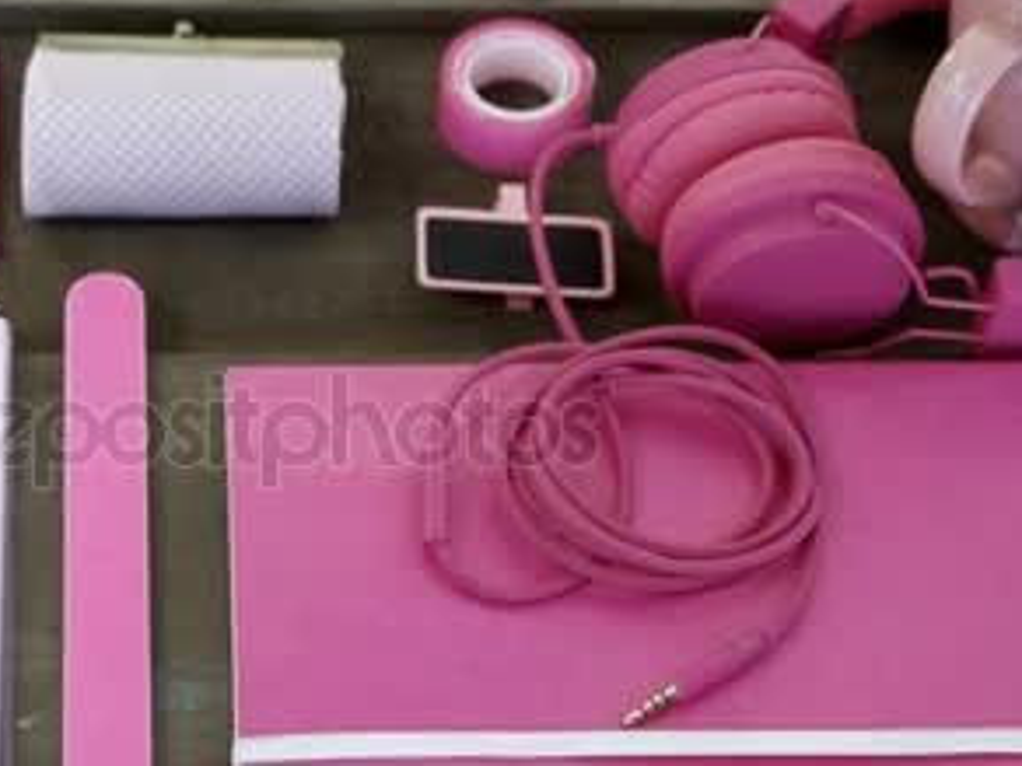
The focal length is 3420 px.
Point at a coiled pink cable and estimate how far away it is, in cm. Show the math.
Pixel: (607, 519)
Edge pixels: (530, 176), (761, 652)
Apparent size = √((761 - 530)² + (652 - 176)²) = 529 px
Real size ≈ 13.4 cm
Depth = focal length · real size / apparent size = 3420 · 13.4 / 529 = 86.6 cm
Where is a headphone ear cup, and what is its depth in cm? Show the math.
Pixel: (796, 243)
Edge pixels: (663, 257), (922, 232)
Apparent size = √((922 - 663)² + (257 - 232)²) = 260 px
Real size ≈ 6.5 cm
Depth = focal length · real size / apparent size = 3420 · 6.5 / 260 = 85.5 cm
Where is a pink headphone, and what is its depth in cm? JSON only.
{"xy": [852, 215], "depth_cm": 85.4}
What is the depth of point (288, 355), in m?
0.900
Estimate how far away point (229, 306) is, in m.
0.908
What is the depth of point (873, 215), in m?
0.858
